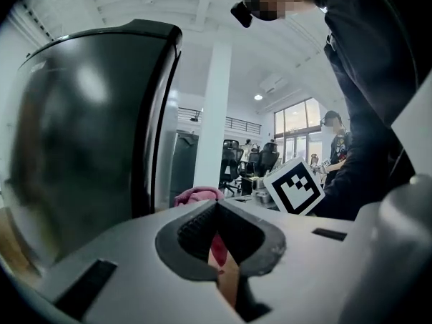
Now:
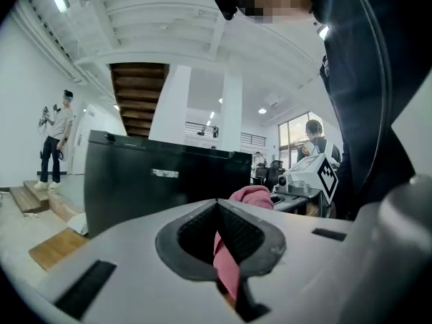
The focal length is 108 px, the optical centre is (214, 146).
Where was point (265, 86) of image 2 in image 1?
[259, 62]
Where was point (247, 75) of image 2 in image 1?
[238, 48]
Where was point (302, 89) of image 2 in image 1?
[300, 68]
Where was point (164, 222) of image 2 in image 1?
on the gripper
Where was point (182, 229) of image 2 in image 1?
on the gripper
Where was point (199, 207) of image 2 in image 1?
on the gripper
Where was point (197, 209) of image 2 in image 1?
on the gripper
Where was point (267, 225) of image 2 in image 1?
on the gripper
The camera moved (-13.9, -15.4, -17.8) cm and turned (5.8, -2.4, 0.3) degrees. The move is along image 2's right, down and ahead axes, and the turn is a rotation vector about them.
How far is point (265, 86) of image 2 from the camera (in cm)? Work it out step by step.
Same point in image 1: (259, 62)
Lens distortion: too large to triangulate
Depth ≈ 172.8 cm
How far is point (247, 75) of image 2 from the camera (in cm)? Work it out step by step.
Same point in image 1: (238, 48)
Lens distortion: too large to triangulate
Depth ≈ 155.3 cm
